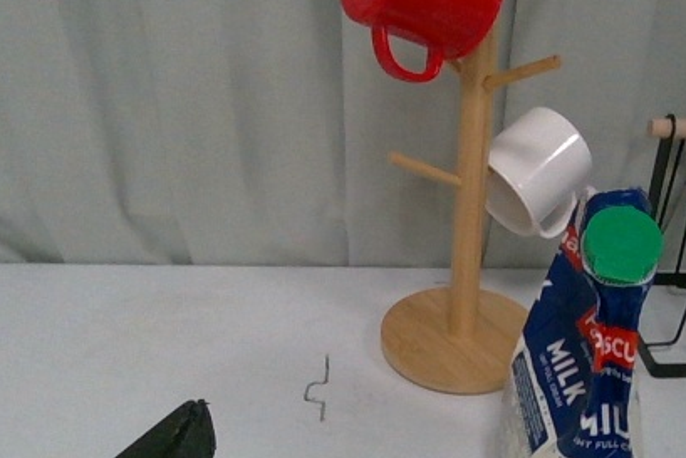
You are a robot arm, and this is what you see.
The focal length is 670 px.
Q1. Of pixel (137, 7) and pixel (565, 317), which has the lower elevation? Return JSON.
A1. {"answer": "pixel (565, 317)"}

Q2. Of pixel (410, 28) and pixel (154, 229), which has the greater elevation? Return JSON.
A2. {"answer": "pixel (410, 28)"}

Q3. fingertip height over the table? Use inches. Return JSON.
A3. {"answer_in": 10.3}

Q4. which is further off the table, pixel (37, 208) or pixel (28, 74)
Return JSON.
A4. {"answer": "pixel (28, 74)"}

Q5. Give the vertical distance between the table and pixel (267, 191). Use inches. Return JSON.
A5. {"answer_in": 3.3}

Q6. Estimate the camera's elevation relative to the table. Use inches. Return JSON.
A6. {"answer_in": 13.1}

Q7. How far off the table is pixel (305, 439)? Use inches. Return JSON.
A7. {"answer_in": 0.0}

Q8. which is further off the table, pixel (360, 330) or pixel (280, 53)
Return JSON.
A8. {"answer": "pixel (280, 53)"}

